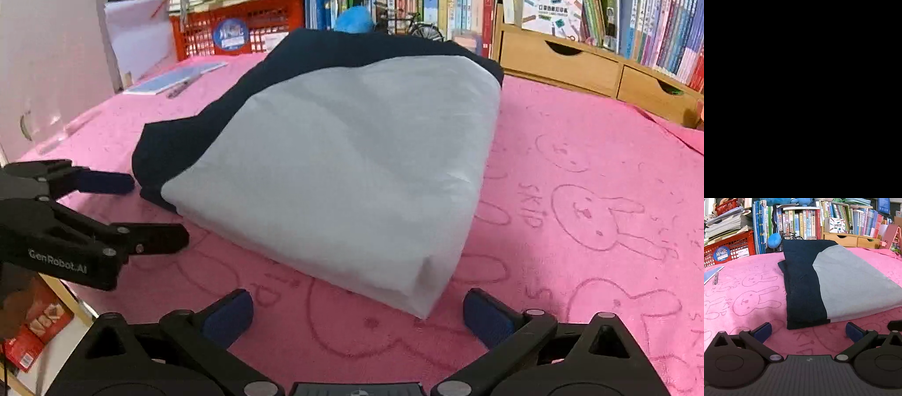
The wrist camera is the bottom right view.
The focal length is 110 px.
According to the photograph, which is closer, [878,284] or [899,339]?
[899,339]

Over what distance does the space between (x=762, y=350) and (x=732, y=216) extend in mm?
553

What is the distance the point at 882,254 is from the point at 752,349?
0.775m

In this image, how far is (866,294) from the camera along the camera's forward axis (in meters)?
0.161

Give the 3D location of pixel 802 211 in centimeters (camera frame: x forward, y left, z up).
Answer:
(49.1, 1.3, 46.4)

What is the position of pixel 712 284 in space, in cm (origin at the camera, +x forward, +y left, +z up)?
(28.3, 29.6, 4.0)

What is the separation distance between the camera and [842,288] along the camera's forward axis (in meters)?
0.167

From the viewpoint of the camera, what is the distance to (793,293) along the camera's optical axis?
144 mm

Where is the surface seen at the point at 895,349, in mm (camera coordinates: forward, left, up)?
(49, -59, -35)

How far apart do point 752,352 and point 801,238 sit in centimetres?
62.0

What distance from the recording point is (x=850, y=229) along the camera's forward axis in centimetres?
61.1

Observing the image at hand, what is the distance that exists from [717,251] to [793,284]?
537mm

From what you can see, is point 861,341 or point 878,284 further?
point 878,284

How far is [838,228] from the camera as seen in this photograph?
54.7 centimetres

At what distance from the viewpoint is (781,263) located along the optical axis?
1.103 ft

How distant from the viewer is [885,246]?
0.561m

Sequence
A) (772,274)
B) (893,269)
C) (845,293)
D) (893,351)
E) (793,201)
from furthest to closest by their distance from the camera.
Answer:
(793,201) > (893,269) > (772,274) > (845,293) > (893,351)

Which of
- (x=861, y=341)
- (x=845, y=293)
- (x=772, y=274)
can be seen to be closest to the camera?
(x=861, y=341)

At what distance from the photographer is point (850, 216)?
0.555 meters

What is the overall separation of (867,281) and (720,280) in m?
0.407

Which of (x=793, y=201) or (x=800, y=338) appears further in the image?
(x=793, y=201)

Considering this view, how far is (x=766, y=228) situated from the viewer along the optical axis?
1.528 feet

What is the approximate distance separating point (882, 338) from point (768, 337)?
0.402 ft
